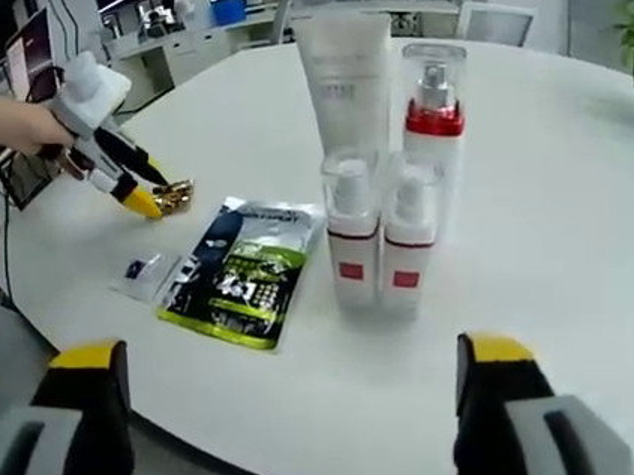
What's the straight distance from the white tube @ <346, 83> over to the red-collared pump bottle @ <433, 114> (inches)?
2.2
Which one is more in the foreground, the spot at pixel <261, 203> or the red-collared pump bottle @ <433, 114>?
red-collared pump bottle @ <433, 114>
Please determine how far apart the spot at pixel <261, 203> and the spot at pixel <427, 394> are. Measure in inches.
10.0
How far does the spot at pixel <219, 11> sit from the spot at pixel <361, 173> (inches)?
122.5
